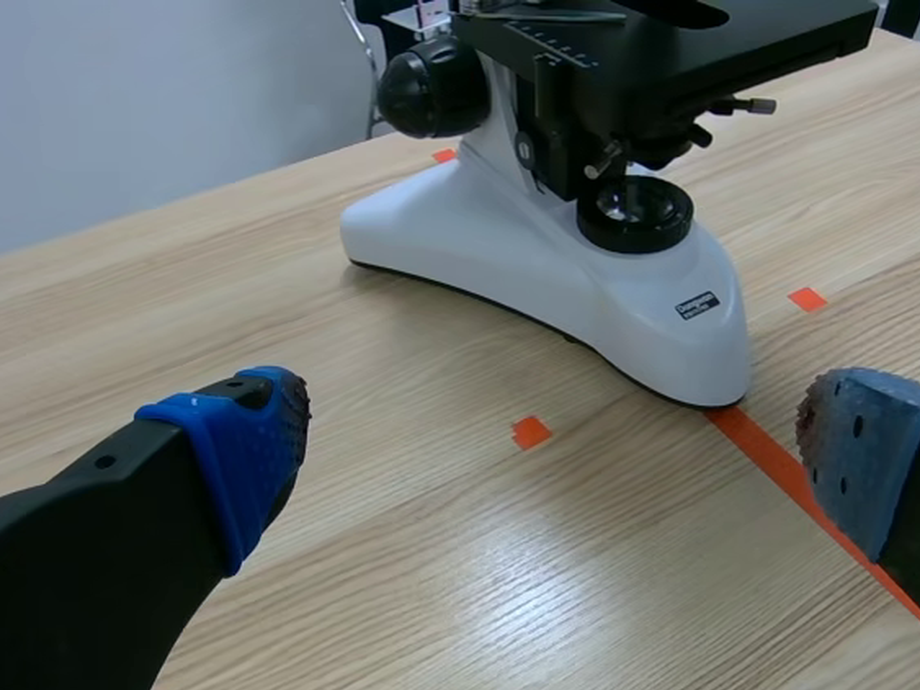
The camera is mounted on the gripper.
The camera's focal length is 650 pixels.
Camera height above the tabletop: 0.281 metres
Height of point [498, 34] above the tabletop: 0.181 metres
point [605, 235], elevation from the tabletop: 0.081 metres
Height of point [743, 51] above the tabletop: 0.183 metres
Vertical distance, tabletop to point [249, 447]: 0.206 metres
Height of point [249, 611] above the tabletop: 0.000 metres
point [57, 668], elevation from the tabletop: 0.215 metres
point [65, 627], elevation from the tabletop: 0.217 metres
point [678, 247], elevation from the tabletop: 0.071 metres
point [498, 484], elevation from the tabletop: 0.000 metres
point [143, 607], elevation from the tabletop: 0.208 metres
